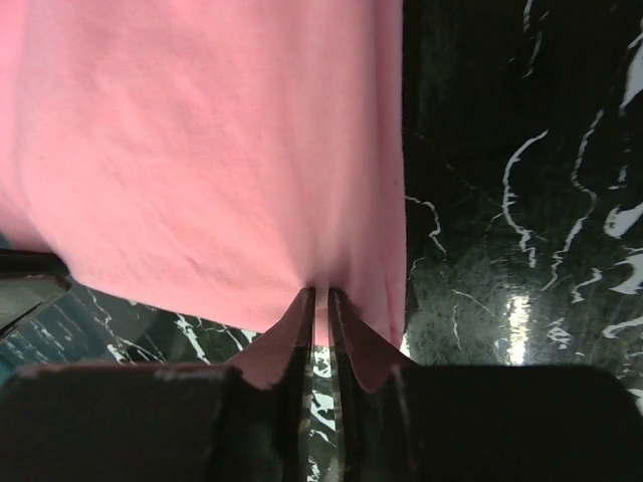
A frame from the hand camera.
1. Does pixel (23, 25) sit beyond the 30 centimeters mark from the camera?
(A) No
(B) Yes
(A) No
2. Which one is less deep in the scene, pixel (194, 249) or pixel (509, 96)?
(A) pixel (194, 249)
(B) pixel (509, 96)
(B) pixel (509, 96)
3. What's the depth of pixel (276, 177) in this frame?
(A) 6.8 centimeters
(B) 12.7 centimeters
(B) 12.7 centimeters
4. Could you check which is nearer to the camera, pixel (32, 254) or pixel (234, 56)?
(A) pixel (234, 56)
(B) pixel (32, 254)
(A) pixel (234, 56)
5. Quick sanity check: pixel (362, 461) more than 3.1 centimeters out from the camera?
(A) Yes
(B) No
(A) Yes
